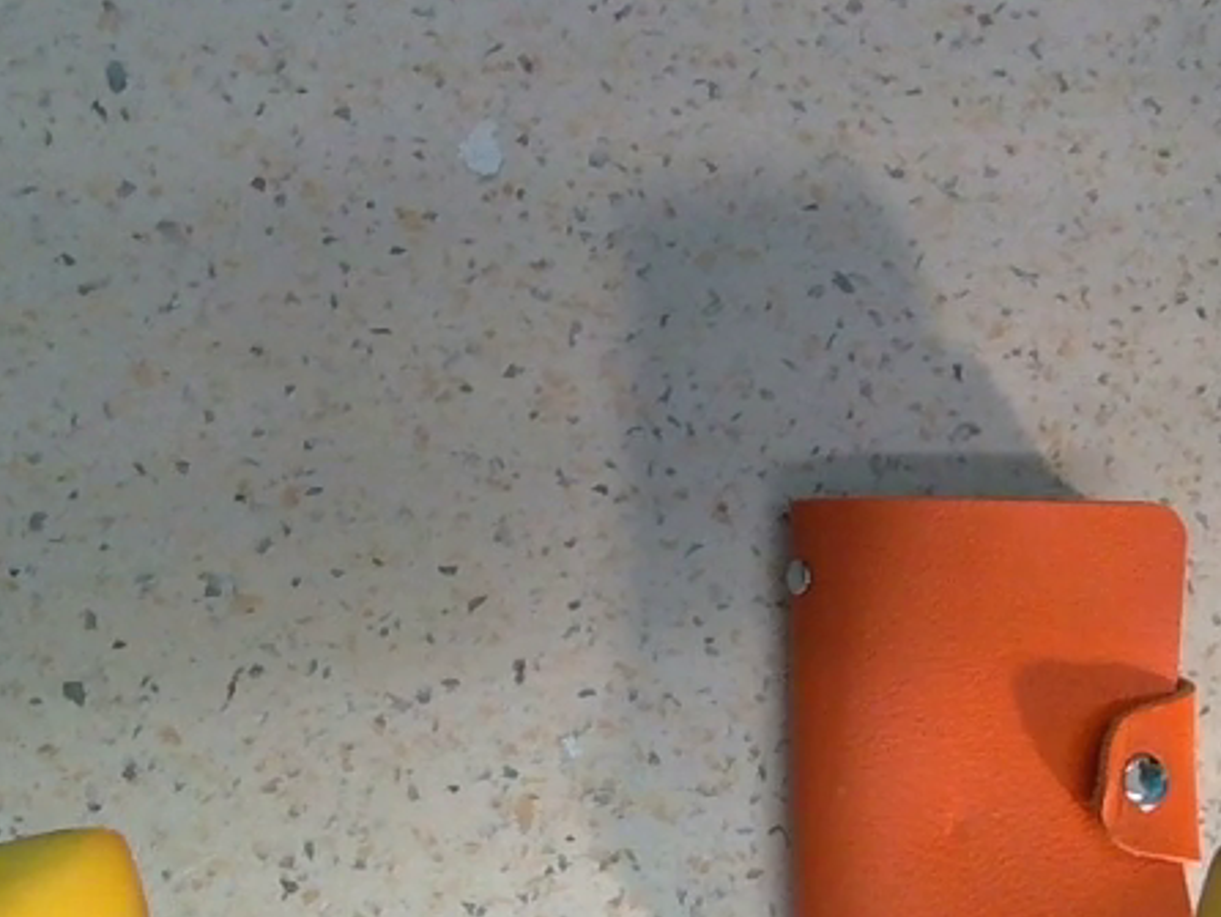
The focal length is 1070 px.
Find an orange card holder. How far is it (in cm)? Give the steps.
Position in the image: (995, 800)
Endpoints: (795, 799), (1194, 781)
Apparent size = sqrt((1194 - 795)^2 + (799 - 781)^2) = 399 px
Real size: about 7.6 cm
Distance from the camera = focal length * real size / apparent size = 1070 * 7.6 / 399 = 20.4 cm
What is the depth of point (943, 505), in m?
0.192
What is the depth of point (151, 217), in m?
0.183
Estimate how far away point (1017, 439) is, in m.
0.215
